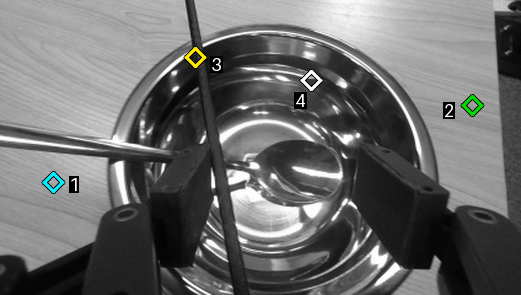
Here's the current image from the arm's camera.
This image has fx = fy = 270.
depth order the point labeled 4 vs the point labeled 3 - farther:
The point labeled 4
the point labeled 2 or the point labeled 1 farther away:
The point labeled 2
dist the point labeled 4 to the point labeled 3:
6 cm
